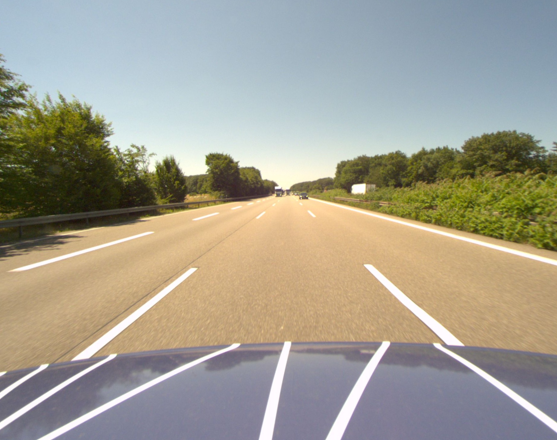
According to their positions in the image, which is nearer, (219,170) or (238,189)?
(219,170)

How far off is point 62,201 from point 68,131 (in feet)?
12.6

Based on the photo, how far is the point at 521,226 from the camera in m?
8.24

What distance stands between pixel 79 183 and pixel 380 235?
16.9 m

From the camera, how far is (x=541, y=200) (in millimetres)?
8466

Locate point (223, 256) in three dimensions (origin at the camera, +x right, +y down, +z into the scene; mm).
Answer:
(-1452, 940, 7857)

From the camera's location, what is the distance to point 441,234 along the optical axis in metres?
10.1

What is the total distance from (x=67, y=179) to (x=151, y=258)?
1265 cm

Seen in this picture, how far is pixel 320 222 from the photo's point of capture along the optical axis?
15118 mm

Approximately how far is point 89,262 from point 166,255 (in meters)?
1.84

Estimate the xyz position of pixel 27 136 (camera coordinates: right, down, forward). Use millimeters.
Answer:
(-12405, -4146, 14521)

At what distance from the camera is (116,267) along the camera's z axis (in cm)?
716

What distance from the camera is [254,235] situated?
38.3 feet

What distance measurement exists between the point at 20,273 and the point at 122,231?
24.9ft

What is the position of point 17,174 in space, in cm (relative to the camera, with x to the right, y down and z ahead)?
(-1181, -209, 1347)

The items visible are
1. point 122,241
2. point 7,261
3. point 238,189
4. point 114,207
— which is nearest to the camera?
point 7,261

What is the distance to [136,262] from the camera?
25.0ft

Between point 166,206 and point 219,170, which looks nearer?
point 166,206

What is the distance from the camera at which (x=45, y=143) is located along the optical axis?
15.0 metres

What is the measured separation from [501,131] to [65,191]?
95542mm

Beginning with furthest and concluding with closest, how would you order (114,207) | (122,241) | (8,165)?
(114,207) → (8,165) → (122,241)

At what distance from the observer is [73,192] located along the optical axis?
17.2m

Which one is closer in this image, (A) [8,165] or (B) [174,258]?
(B) [174,258]
